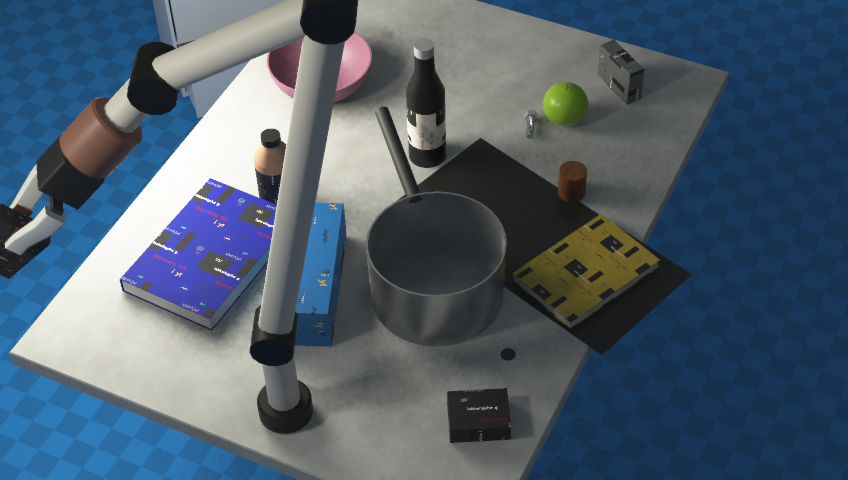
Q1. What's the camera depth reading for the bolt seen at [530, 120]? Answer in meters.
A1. 2.47

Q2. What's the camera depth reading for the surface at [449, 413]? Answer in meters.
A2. 2.07

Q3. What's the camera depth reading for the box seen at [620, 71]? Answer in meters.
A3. 2.48

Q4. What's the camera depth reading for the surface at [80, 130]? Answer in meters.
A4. 1.75

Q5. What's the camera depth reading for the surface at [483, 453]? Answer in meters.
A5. 2.06

